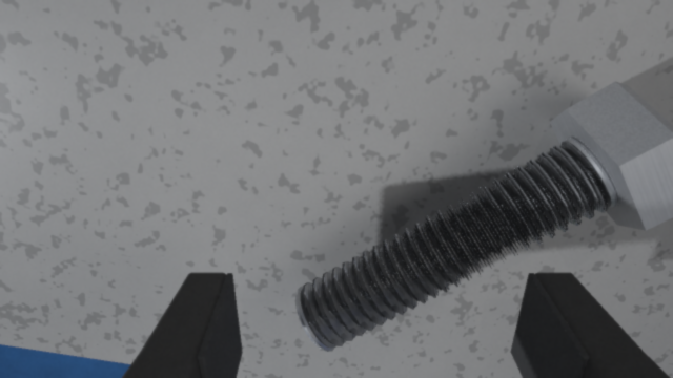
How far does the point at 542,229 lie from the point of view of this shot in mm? 108 mm
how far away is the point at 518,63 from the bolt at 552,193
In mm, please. 34 mm
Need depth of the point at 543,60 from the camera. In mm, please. 111 mm
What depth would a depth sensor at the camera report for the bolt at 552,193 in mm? 103 mm
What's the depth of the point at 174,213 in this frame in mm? 128 mm
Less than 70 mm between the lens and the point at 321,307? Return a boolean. false
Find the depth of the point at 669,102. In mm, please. 116 mm
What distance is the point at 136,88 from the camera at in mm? 113 mm
